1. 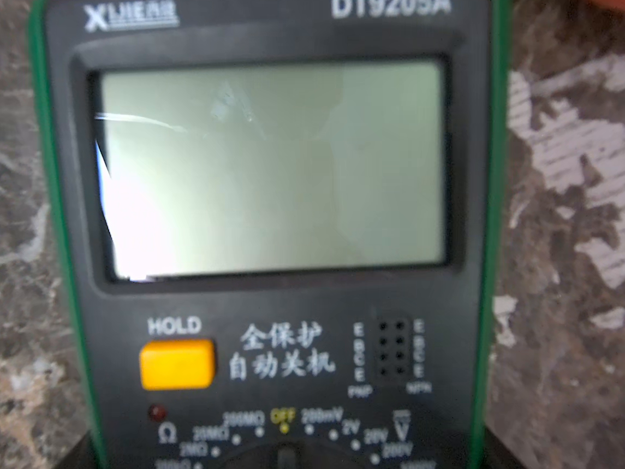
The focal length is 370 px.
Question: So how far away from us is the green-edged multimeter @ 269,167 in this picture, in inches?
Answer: roughly 2.4 inches

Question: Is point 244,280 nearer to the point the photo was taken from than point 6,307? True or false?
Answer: true

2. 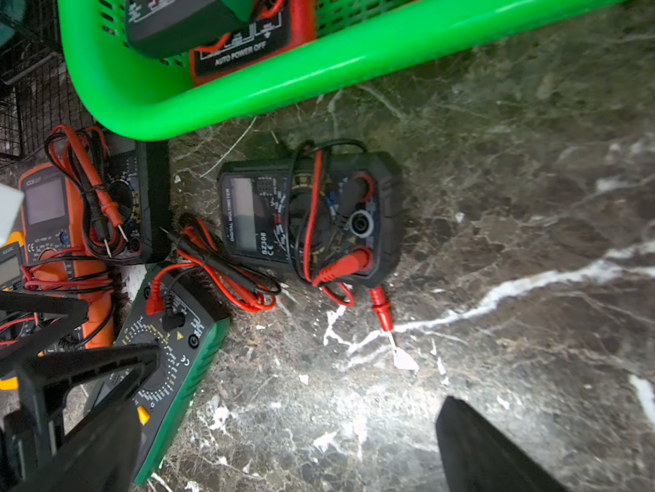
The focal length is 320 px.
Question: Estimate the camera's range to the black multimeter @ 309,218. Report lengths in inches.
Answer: roughly 6.6 inches

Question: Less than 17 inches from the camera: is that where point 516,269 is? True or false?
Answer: true

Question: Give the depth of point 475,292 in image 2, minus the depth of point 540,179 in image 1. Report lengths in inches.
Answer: 3.8 inches

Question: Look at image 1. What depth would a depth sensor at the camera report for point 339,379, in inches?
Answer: roughly 2.5 inches

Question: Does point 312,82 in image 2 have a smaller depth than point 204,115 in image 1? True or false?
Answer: false

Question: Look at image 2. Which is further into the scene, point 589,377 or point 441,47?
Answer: point 589,377

